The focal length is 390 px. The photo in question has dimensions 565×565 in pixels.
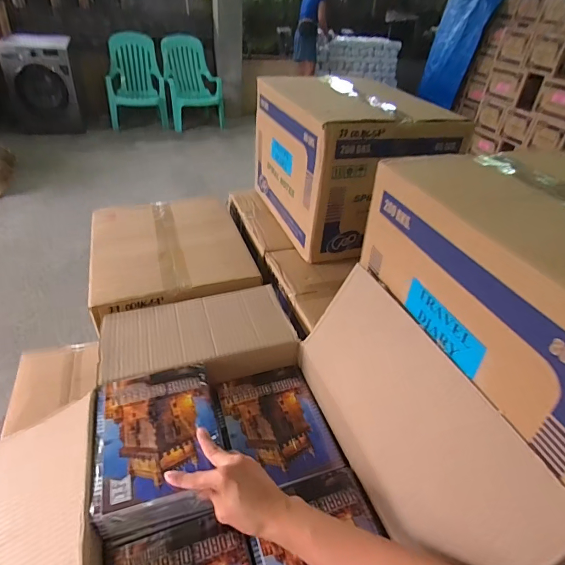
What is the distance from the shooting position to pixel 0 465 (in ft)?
1.80

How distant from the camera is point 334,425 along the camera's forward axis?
608mm

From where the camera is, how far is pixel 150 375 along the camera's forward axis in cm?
62.1

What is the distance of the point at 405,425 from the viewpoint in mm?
491

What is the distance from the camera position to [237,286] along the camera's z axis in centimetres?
82.8

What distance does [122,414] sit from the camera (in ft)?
1.82

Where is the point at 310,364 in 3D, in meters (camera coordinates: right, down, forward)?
(0.048, 0.138, 0.664)

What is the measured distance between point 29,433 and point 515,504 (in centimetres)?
62.5

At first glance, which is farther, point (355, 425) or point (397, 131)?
point (397, 131)

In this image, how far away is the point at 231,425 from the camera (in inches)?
24.47

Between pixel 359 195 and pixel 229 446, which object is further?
pixel 359 195

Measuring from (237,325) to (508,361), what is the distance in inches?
18.04

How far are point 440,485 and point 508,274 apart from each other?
24.8 cm

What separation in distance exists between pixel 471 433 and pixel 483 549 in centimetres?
10.7

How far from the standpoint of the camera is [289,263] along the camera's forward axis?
2.904 ft

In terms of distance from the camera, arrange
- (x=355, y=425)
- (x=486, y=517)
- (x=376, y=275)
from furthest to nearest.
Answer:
(x=376, y=275) > (x=355, y=425) > (x=486, y=517)

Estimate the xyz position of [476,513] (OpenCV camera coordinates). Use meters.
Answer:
(0.198, 0.236, 0.403)

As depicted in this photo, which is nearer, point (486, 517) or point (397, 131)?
point (486, 517)

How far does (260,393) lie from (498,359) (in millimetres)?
390

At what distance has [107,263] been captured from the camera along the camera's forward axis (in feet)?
2.90

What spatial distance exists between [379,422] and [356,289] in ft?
0.63

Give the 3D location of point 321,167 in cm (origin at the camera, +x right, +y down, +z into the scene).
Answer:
(7.4, -22.1, 75.9)

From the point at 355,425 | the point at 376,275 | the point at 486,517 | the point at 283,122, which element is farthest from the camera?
the point at 283,122
